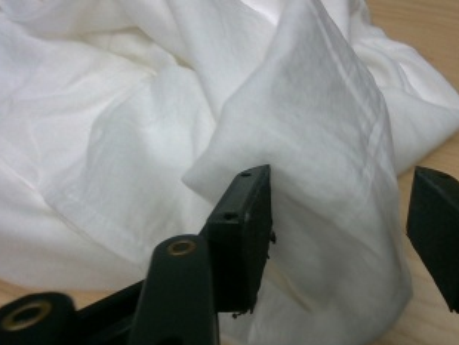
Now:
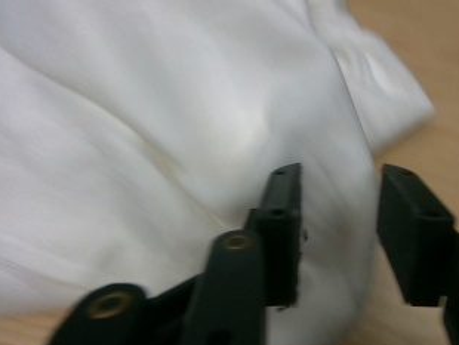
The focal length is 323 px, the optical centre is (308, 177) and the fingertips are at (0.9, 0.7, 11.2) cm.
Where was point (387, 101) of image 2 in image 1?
[430, 109]
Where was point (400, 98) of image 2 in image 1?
[441, 106]
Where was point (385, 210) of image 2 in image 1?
[421, 215]
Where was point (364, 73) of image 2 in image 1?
[403, 82]
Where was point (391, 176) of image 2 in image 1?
[428, 180]
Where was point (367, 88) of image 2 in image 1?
[408, 96]
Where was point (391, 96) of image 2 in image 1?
[432, 105]
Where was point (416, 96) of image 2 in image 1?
[457, 106]
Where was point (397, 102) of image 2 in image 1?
[440, 110]
